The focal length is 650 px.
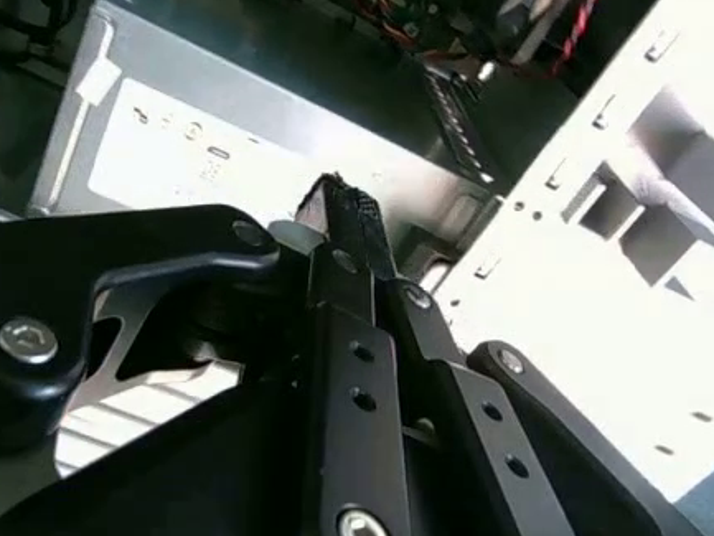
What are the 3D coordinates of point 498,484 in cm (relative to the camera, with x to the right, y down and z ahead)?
(1.7, 2.6, 8.0)

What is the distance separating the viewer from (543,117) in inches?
9.43

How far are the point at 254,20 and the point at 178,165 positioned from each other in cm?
7.8

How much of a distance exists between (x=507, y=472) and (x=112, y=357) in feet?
0.190

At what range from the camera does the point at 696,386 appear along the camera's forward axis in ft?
1.627

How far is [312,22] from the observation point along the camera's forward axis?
0.307 metres

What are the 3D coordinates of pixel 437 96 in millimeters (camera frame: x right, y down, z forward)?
(37, -79, 305)

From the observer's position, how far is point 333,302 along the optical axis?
0.107 m

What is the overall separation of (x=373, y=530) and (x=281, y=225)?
3.21 inches

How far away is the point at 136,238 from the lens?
0.098m

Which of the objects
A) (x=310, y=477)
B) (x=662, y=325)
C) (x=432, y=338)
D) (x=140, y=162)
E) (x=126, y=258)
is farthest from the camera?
(x=662, y=325)

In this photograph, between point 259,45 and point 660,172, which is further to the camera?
point 660,172

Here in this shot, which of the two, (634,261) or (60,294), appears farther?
(634,261)

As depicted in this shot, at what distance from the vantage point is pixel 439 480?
0.288 feet

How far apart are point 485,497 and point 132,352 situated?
0.187 feet

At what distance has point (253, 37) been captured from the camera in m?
0.234

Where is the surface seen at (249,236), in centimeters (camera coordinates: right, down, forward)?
(-1.9, -0.6, 11.4)

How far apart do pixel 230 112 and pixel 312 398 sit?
0.144 m

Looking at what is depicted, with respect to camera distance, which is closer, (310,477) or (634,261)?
(310,477)

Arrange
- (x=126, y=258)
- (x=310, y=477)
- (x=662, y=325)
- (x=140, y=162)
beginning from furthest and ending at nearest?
(x=662, y=325)
(x=140, y=162)
(x=126, y=258)
(x=310, y=477)

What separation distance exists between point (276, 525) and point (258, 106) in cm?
15.8

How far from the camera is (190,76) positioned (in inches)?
7.79

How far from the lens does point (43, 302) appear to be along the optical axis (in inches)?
3.06
